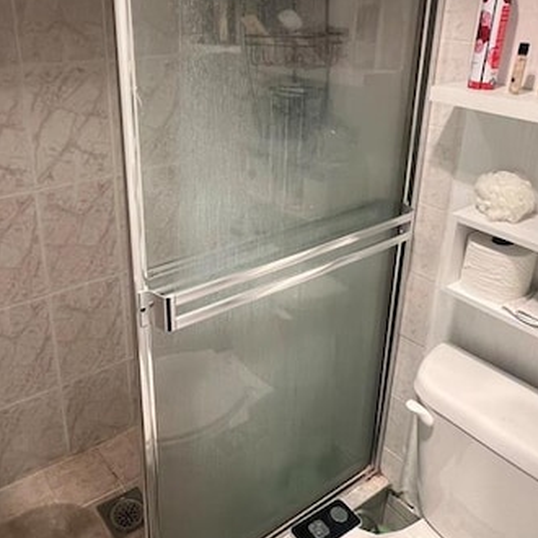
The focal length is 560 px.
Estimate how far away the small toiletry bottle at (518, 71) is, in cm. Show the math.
Edges: (523, 41), (515, 94)
Actual span ≈ 10.7 cm
Span in pixels = √((523 - 515)² + (94 - 41)²) = 54 px
Distance = focal length · actual span / span in pixels = 560 · 10.7 / 54 = 111.0 cm
